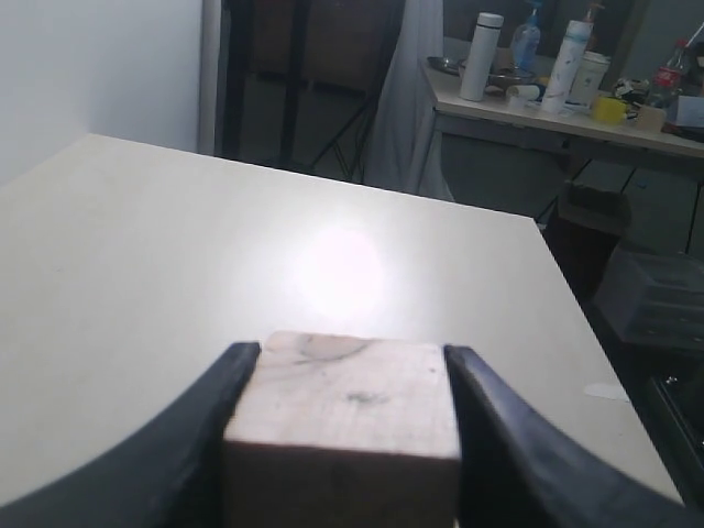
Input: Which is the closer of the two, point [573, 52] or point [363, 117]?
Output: That's point [573, 52].
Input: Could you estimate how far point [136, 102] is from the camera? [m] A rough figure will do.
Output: I'd estimate 1.0 meters.
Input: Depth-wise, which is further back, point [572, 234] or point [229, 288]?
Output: The more distant is point [572, 234].
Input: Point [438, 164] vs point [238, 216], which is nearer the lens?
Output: Going with point [238, 216].
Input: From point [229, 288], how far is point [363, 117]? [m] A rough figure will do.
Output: Roughly 2.1 meters.
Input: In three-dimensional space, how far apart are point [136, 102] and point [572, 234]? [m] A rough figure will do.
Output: It comes to 1.6 meters.
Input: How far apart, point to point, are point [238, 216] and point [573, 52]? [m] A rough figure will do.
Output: It's about 1.2 meters.
